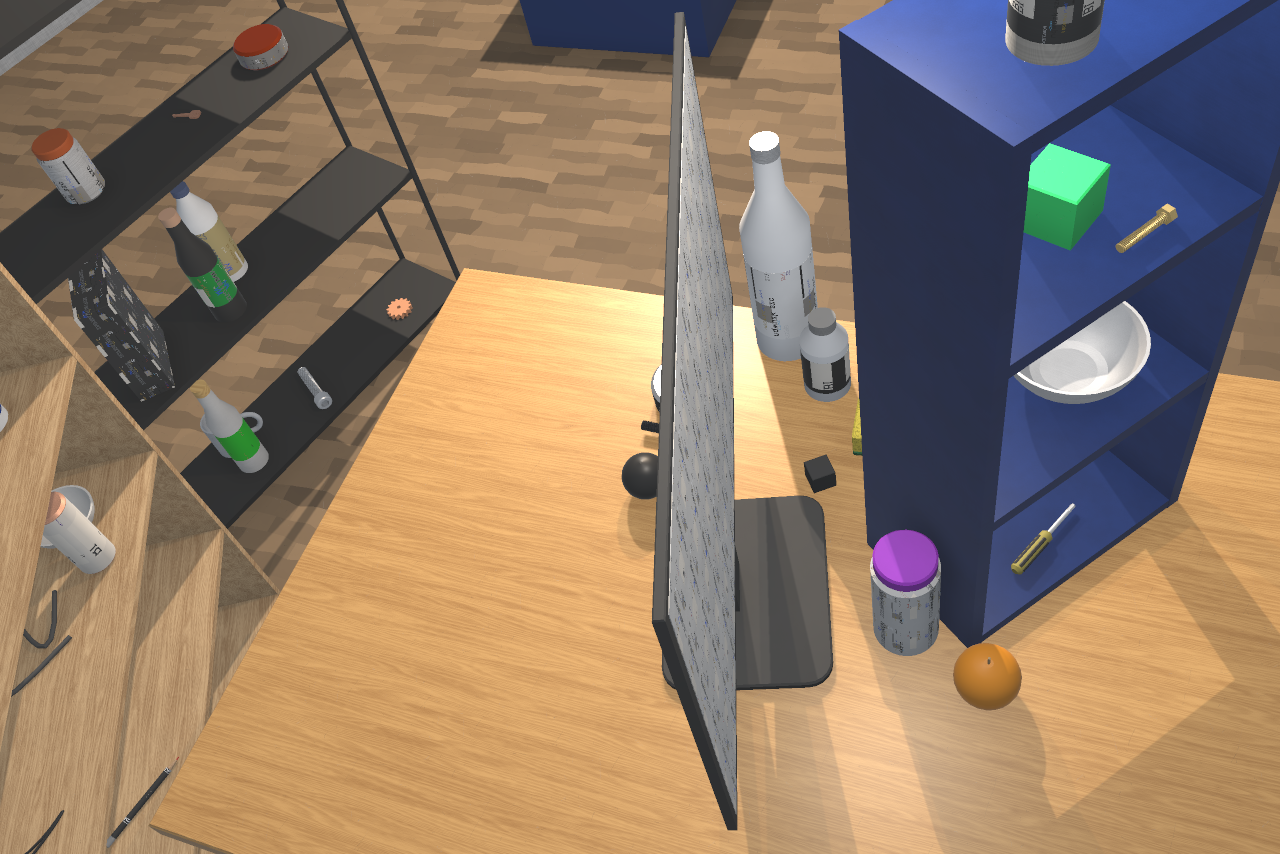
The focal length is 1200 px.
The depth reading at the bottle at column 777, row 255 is 1.3 m.
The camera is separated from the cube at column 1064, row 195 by 0.9 m.
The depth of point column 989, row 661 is 1.1 m.
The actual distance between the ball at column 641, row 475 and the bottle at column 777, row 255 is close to 0.3 m.
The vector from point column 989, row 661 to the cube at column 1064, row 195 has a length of 0.4 m.
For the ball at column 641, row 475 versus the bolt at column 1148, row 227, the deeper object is the ball.
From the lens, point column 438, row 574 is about 1.3 m away.
